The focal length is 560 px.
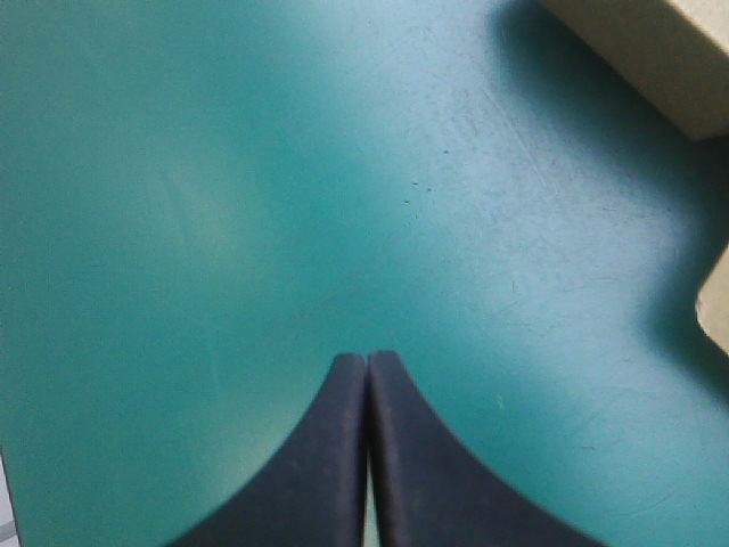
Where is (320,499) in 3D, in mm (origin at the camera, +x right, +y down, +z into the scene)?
(-5, 30, 67)

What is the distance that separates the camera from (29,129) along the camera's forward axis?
48.7 centimetres

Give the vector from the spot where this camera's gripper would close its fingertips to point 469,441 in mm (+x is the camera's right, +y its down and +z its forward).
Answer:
(64, 85, 217)

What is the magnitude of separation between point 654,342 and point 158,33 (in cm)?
43.1

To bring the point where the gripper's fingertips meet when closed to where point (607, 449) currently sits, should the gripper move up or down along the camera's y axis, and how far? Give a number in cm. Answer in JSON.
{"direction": "down", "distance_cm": 8.2}

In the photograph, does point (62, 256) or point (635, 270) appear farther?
point (62, 256)

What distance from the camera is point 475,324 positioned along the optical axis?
35.0cm

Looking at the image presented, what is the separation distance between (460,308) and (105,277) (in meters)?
0.27

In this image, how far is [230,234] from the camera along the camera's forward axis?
41.2 cm

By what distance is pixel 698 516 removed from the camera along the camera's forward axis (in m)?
0.30

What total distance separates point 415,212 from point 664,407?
0.599ft

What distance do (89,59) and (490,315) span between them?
0.40m

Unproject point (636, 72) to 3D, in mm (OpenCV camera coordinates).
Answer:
(157, -99, 325)

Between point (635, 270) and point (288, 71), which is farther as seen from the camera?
point (288, 71)

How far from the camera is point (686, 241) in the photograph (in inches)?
12.85

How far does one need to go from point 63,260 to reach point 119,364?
0.10 metres

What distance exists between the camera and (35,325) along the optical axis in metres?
0.44

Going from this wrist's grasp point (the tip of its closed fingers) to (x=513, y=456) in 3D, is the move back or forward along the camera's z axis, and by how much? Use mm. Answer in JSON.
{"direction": "forward", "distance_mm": 209}

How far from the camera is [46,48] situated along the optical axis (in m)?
0.50

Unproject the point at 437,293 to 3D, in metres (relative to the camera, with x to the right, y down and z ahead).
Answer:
(0.050, 0.031, 0.361)

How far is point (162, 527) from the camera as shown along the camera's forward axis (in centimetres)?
38.2

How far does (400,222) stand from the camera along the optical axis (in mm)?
378

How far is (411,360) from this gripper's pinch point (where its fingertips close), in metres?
0.24

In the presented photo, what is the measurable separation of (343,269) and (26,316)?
262 mm

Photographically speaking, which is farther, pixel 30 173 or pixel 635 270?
pixel 30 173
